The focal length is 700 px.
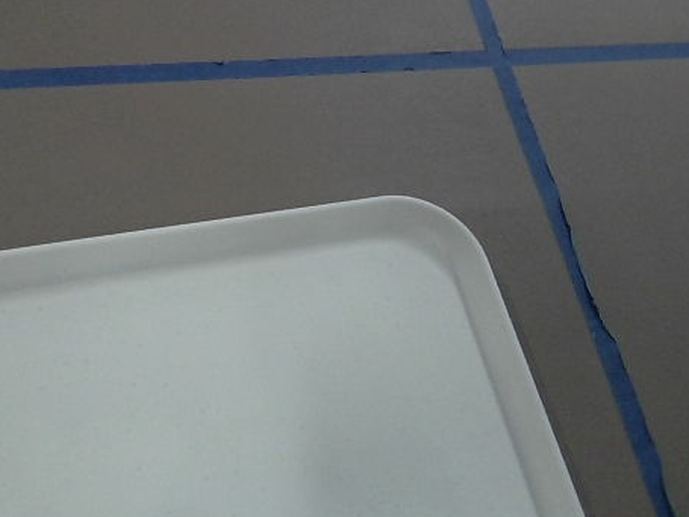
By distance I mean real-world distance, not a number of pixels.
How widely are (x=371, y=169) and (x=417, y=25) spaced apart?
87mm

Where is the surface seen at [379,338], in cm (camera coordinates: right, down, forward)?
(1.3, 3.1, 26.9)

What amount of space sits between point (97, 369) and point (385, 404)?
10.3 centimetres

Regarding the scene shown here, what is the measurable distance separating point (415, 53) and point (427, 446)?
181 mm

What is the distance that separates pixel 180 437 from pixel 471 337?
0.116 meters

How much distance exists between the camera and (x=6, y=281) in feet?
0.813

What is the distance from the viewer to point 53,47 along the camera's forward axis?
294mm

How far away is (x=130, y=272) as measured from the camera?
0.259 metres

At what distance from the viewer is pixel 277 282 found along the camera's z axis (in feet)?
0.885

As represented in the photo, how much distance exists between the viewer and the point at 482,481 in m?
0.254

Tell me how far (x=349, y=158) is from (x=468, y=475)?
0.445 feet

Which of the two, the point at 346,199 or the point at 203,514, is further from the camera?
the point at 346,199

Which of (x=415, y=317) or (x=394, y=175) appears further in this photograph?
(x=394, y=175)

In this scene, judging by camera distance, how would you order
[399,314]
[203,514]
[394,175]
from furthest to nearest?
[394,175], [399,314], [203,514]

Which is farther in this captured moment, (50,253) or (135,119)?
(135,119)

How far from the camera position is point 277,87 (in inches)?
12.17

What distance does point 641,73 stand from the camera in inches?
14.04

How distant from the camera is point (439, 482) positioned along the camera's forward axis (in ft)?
0.822

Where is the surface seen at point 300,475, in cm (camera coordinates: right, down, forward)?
(-1.5, 7.4, 24.2)

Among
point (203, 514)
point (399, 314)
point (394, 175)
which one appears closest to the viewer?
point (203, 514)

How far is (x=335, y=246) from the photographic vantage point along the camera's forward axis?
281 mm

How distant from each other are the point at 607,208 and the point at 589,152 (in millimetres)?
29

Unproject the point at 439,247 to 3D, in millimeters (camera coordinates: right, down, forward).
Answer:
(39, -4, 289)
